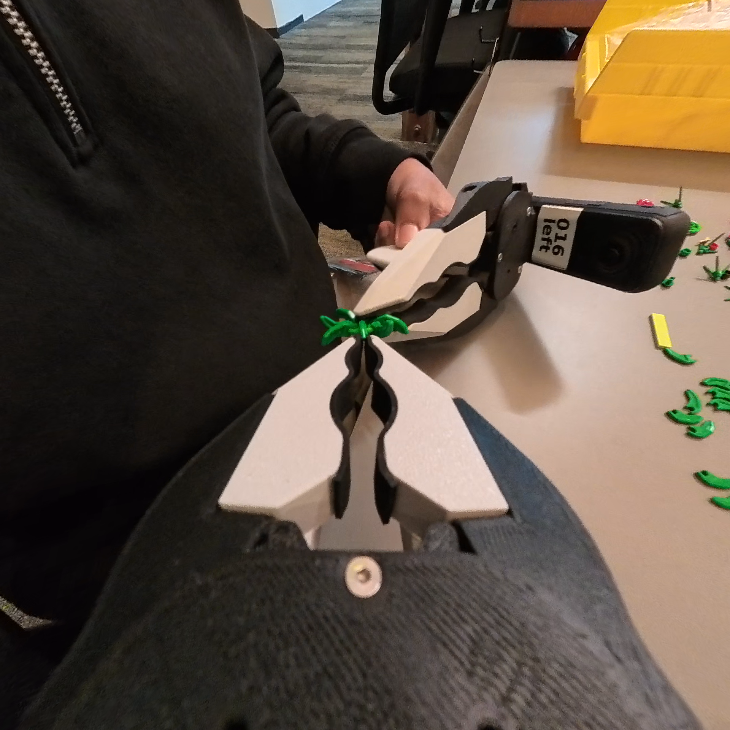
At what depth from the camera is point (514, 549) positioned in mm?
57

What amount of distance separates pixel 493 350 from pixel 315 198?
22.1 cm

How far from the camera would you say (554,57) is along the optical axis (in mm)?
583

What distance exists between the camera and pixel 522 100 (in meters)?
0.459

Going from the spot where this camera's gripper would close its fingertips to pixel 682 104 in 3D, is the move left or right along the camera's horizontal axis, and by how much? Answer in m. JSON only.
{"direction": "right", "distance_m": 0.337}

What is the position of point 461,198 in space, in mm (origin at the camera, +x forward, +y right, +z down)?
(171, 54, -93)

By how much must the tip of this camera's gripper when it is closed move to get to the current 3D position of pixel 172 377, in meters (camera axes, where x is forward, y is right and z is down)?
(0.025, -0.112, 0.022)

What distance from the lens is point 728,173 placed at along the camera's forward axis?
33.1cm

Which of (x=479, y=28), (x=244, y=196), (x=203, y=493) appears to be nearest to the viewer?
(x=203, y=493)

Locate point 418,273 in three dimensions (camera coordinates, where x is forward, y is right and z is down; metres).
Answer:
(0.158, 0.027, -0.047)

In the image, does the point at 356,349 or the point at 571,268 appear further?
the point at 571,268

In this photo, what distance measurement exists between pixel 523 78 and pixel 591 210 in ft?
1.651

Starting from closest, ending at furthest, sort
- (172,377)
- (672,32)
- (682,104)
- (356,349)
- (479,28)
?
(356,349), (172,377), (672,32), (682,104), (479,28)

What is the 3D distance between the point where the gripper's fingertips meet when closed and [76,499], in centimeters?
17.5

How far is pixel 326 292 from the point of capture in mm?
277

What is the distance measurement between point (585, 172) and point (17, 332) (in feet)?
1.651

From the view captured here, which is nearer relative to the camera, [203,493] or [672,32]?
[203,493]

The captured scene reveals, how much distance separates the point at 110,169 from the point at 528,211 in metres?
0.242

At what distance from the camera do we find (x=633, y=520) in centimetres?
17.5

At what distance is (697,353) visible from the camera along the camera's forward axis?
0.740 feet

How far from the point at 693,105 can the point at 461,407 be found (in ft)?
1.597

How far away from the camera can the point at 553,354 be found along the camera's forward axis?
23.5cm

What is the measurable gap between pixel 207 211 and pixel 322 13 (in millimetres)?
5185

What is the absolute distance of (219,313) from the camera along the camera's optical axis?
195 millimetres

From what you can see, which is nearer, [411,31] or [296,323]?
[296,323]

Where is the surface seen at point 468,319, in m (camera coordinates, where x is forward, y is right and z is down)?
(0.210, 0.071, -0.031)

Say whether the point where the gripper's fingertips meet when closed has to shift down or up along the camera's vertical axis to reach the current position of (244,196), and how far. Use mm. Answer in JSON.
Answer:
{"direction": "up", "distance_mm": 96}
